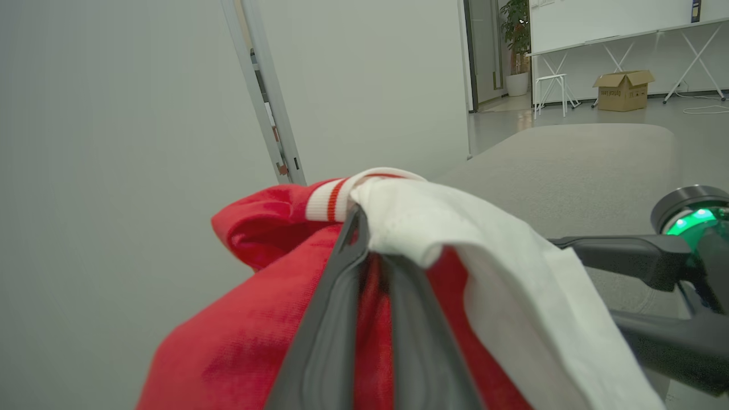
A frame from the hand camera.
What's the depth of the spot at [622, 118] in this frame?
Close to 95.9 inches.

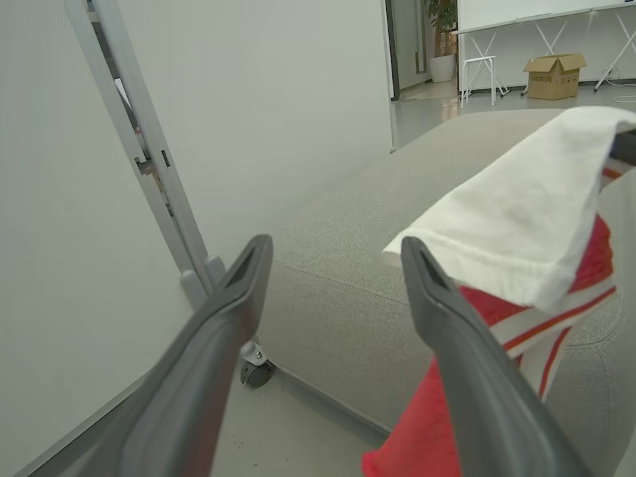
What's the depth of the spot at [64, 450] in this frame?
Close to 25.0 inches.

